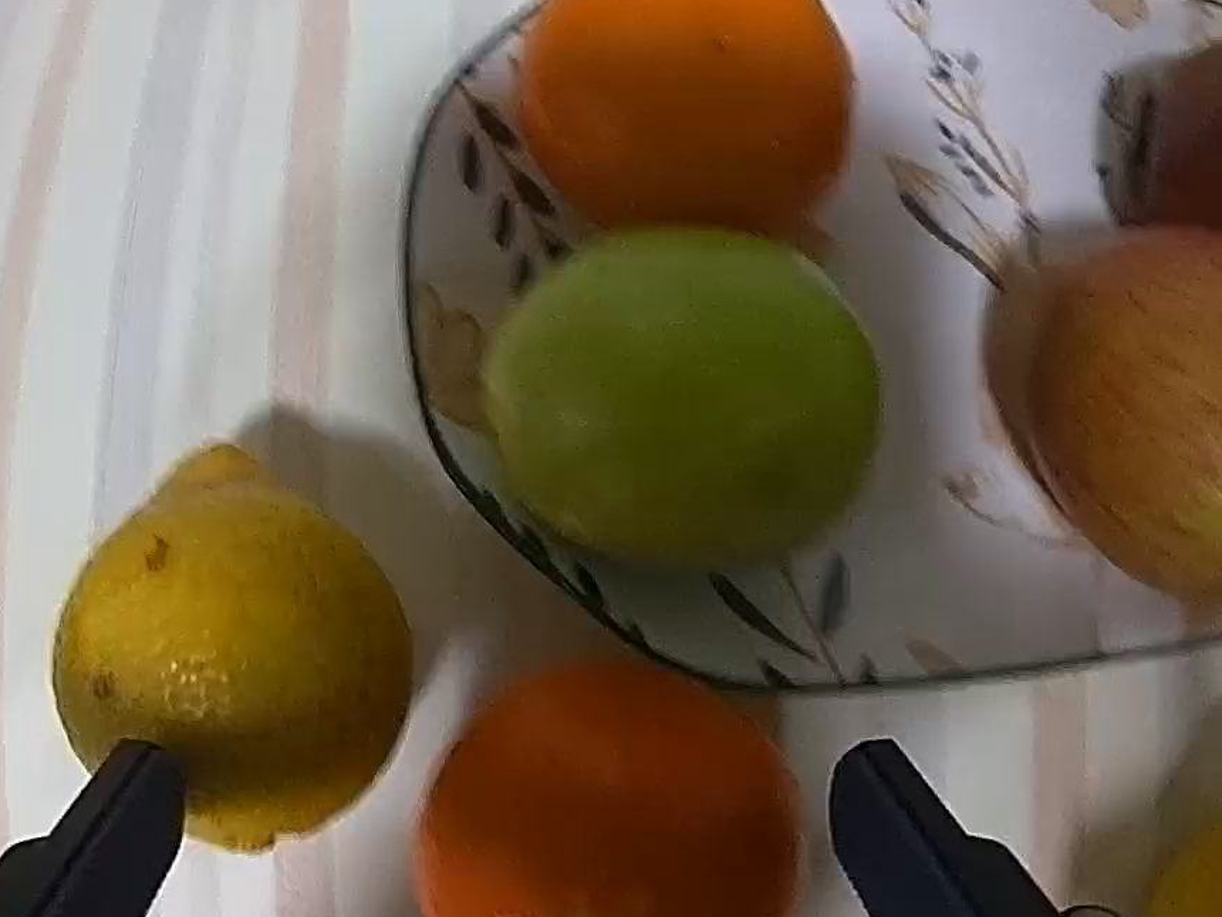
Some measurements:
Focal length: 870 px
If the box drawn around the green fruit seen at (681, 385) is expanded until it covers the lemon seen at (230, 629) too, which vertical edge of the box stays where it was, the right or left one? Right
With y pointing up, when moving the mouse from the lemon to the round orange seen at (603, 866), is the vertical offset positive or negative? Negative
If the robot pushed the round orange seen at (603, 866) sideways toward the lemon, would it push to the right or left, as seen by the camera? Left
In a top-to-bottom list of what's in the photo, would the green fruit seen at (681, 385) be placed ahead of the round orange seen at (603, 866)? Yes
